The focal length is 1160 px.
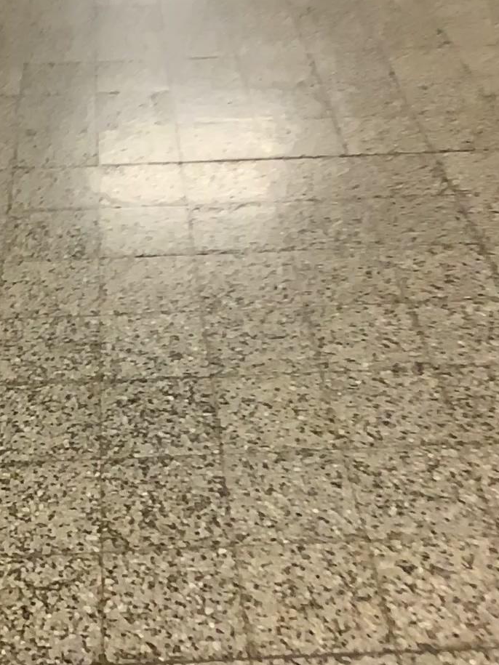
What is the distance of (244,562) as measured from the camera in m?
1.73

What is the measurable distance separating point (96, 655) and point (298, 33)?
217 cm

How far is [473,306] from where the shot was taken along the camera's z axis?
2268 mm

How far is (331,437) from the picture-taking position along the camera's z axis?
1.95 meters

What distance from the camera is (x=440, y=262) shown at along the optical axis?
2.39m

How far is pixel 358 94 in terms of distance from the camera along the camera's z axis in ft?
9.81

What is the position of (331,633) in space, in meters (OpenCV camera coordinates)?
(0.11, 0.41, 1.63)

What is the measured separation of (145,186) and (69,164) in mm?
204

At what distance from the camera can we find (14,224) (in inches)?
95.8

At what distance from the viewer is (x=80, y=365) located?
2073 millimetres

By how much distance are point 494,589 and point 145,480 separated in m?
0.55

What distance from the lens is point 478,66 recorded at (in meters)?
3.14

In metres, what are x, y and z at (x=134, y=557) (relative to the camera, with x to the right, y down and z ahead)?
(-0.17, 0.33, 1.73)

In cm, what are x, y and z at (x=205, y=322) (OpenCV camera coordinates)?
(-8, -2, 219)

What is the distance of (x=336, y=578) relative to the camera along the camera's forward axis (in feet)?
5.62
